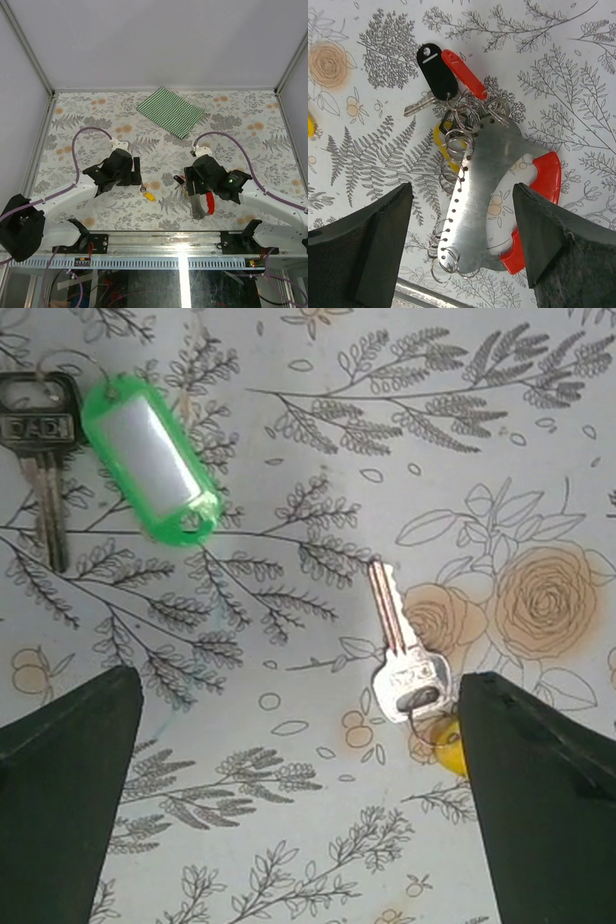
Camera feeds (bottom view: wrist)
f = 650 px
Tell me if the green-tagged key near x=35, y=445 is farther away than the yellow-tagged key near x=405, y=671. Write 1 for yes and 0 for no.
0

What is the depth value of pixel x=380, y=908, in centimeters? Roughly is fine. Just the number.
23

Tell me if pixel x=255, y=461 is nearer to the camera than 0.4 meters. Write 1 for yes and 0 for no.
1

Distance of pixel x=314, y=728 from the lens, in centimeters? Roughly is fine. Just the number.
21

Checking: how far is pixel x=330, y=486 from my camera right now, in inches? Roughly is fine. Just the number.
7

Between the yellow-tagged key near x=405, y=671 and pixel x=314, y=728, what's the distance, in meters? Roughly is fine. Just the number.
0.03

